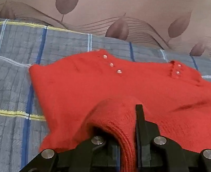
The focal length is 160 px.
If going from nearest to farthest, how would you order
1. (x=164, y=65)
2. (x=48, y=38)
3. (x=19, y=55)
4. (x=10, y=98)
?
(x=10, y=98) < (x=19, y=55) < (x=48, y=38) < (x=164, y=65)

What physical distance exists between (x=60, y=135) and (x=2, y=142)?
0.274 feet

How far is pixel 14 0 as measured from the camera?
0.951 feet

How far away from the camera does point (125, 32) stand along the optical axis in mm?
388

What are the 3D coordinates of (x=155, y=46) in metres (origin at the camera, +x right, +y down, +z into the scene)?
(0.140, -0.108, 0.424)

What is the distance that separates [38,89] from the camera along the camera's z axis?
0.735ft

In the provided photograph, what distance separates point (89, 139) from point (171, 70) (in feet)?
1.088

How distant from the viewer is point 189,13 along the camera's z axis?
33.5cm

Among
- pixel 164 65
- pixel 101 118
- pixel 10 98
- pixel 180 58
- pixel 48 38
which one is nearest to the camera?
pixel 101 118

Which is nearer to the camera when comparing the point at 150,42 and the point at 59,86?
the point at 59,86

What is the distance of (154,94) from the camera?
0.274m

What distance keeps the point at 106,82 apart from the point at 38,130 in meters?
0.137

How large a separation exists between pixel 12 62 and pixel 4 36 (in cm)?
8.1

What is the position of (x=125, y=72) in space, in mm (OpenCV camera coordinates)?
(40, -27, 322)

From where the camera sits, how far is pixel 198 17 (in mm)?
349

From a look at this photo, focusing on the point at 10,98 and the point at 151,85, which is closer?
the point at 10,98

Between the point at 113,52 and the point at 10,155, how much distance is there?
0.296 metres

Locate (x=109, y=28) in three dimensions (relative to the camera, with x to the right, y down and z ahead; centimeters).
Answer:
(0.9, -14.2, 37.9)

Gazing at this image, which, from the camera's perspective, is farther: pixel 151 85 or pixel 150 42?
pixel 150 42

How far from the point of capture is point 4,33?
29.2 cm

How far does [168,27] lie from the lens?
1.223 ft

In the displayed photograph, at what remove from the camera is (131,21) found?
36.5cm

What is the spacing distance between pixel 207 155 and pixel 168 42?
1.320 feet
